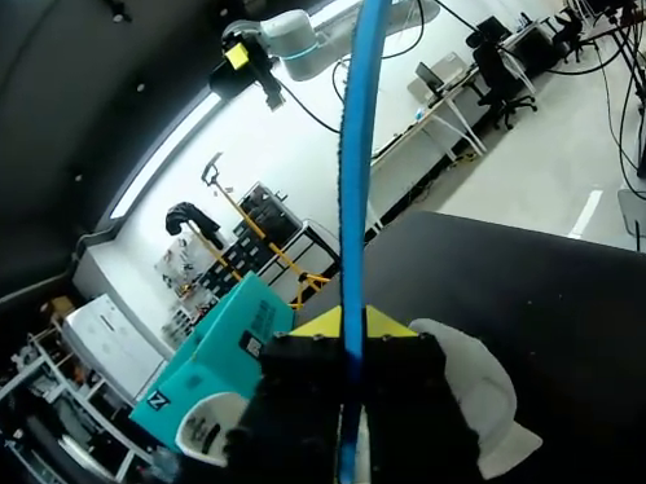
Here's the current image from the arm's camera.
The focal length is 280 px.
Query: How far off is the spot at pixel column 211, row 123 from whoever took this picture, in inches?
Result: 115.6 in.
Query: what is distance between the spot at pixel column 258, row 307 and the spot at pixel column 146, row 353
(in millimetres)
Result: 3108 mm.
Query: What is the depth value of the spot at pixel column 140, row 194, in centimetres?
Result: 313.8 cm.
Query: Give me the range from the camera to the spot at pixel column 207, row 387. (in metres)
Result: 0.317 m.
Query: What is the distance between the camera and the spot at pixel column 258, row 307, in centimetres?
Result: 57.3 cm.
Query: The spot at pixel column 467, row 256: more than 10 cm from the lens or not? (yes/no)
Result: Yes.
